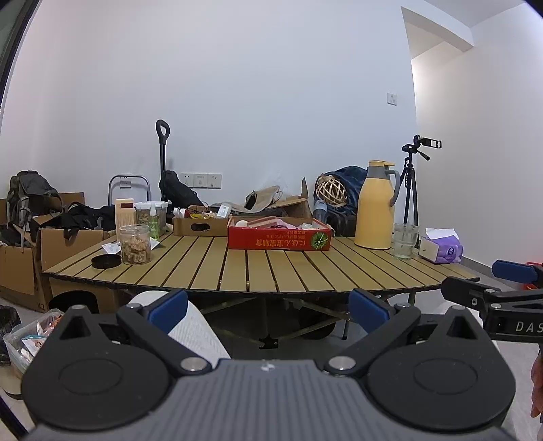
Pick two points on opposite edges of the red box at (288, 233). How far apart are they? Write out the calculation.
Actual size ~ 32.2 cm
Opposite edges: (227, 232), (330, 235)
Size in the image = sqrt((330 - 227)**2 + (235 - 232)**2) = 103 px
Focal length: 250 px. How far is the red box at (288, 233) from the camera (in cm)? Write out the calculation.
Depth = focal length * actual size / size in the image = 250 * 32.2 / 103 = 78.2 cm
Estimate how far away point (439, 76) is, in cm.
216.9
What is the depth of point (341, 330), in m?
1.122
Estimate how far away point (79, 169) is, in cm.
134.7
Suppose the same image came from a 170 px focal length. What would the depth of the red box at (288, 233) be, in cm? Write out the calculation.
Depth = focal length * actual size / size in the image = 170 * 32.2 / 103 = 53.1 cm
